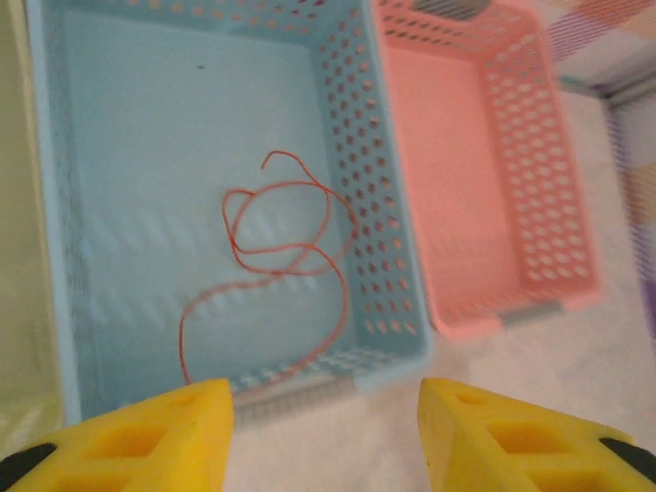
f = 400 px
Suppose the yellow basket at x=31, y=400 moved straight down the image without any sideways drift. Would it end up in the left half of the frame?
Yes.
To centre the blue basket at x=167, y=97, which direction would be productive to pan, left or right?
Left.
